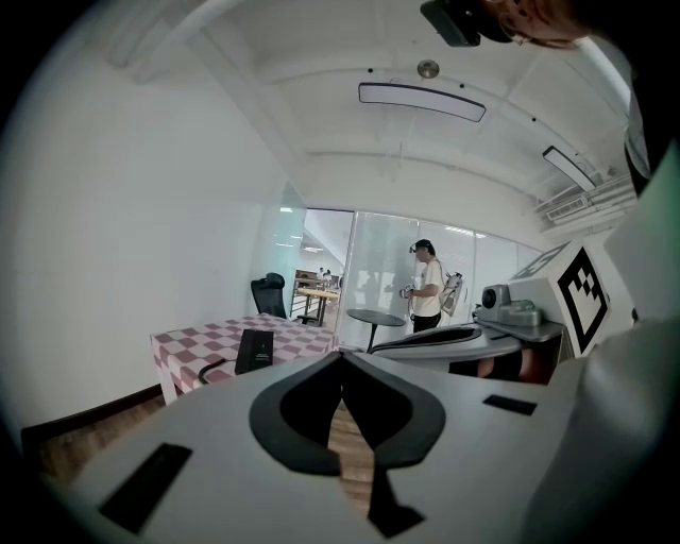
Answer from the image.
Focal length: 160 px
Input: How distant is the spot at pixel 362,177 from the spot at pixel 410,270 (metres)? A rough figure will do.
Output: 1.82 metres.
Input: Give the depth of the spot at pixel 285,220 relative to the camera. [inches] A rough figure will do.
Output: 88 inches.
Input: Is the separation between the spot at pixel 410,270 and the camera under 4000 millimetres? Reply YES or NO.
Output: YES.
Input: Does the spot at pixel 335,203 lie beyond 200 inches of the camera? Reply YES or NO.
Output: NO.
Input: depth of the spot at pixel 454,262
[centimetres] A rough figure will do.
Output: 233 centimetres.
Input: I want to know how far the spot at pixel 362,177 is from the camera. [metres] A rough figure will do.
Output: 2.61 metres.
